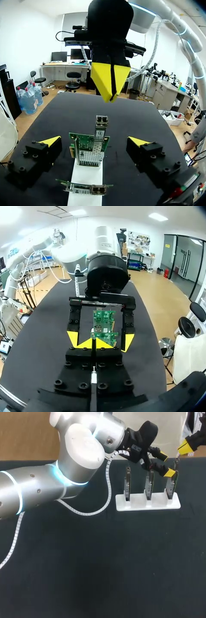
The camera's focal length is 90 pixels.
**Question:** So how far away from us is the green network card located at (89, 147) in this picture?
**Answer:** 6.0 inches

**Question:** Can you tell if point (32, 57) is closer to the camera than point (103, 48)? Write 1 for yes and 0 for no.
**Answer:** 0

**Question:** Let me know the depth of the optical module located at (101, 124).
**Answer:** 4.8 inches

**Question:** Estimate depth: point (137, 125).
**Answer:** 15.4 inches

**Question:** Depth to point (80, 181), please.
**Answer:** 6.2 inches

